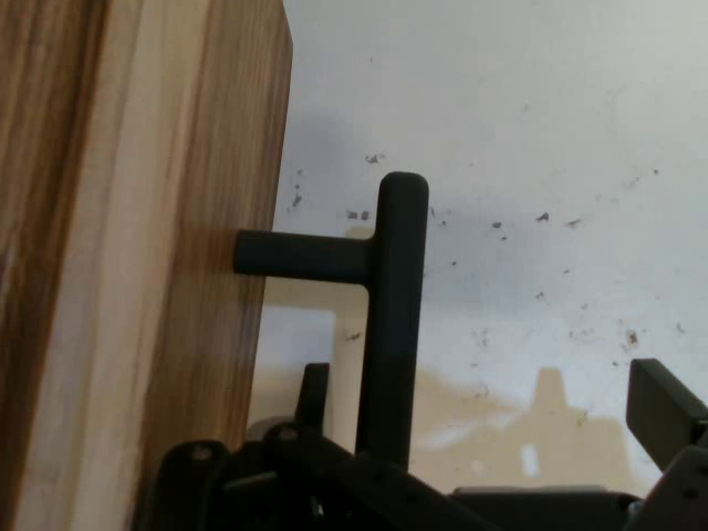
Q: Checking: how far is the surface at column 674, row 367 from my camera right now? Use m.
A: 0.25
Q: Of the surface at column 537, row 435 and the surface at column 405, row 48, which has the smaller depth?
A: surface at column 537, row 435
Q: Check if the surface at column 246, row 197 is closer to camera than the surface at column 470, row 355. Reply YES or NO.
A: YES
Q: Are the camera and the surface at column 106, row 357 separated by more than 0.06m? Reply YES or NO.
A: YES
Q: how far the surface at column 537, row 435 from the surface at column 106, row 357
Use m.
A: 0.17
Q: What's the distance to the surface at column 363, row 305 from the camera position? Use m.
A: 0.26
